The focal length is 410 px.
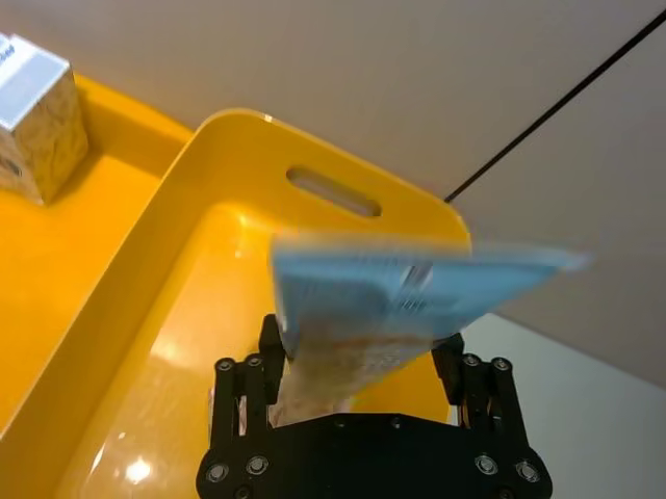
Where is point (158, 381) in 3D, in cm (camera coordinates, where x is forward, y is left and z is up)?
(30.2, 13.1, -9.8)

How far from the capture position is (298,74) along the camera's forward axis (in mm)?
240

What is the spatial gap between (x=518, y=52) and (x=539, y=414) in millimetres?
348

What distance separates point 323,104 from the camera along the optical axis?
254mm

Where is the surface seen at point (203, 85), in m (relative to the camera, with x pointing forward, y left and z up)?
(0.270, 0.087, 0.109)

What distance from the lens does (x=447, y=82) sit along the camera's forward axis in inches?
8.47

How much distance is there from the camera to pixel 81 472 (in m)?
0.27

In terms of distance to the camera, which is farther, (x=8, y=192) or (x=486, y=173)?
(x=8, y=192)

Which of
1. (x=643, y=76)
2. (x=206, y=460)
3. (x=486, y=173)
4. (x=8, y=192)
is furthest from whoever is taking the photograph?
(x=8, y=192)

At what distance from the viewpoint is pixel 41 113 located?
249mm

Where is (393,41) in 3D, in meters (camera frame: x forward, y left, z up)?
(0.204, -0.030, 0.105)

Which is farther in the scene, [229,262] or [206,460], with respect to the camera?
[229,262]

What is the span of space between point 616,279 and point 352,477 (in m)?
0.30

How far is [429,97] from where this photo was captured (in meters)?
0.23

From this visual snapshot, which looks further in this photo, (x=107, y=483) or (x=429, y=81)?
(x=107, y=483)

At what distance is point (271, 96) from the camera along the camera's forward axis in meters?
0.26

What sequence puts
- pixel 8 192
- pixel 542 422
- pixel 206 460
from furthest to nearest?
pixel 542 422
pixel 8 192
pixel 206 460

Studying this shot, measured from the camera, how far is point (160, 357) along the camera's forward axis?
0.31 meters

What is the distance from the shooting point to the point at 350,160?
0.931 feet

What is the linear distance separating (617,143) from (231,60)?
22.3cm

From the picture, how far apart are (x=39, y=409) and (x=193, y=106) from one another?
8.14 inches

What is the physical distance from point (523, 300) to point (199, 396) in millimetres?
296

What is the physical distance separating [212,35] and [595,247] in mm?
291
